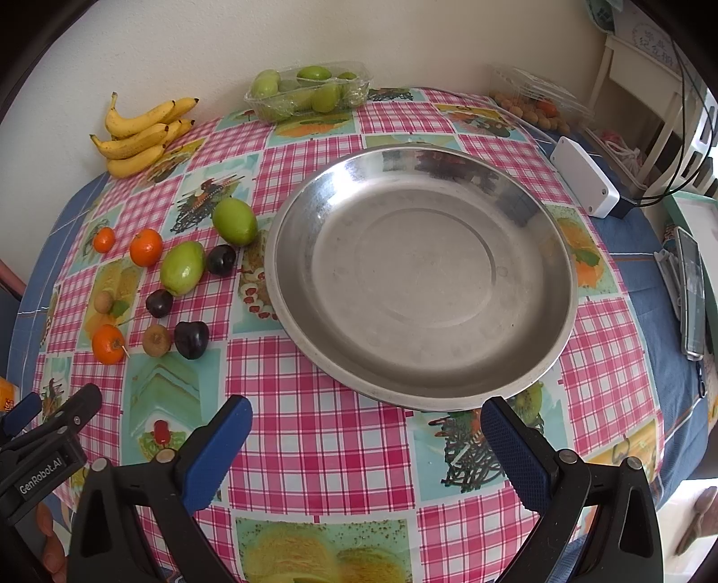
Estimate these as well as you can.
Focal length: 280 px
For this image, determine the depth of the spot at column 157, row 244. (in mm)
roughly 215 millimetres
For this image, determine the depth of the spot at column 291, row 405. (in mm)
roughly 169 millimetres
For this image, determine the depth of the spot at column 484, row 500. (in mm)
roughly 134 millimetres
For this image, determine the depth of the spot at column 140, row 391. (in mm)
roughly 172 millimetres
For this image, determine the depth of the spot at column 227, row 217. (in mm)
roughly 199 millimetres
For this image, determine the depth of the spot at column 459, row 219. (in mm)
roughly 226 millimetres
